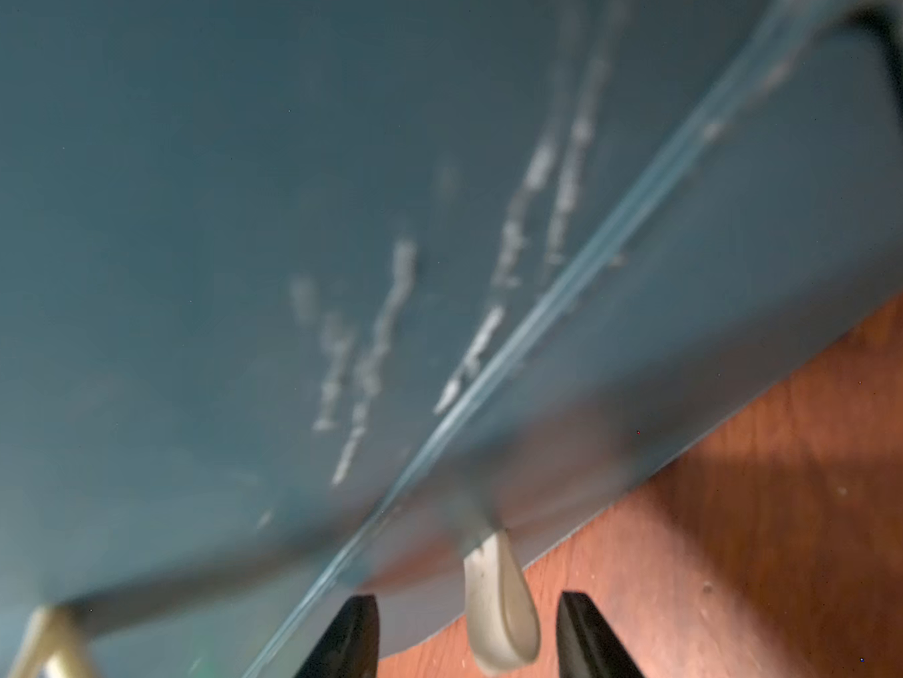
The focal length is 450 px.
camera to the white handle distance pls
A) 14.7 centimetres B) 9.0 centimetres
B

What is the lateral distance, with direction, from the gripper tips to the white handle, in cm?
Right by 0.5 centimetres

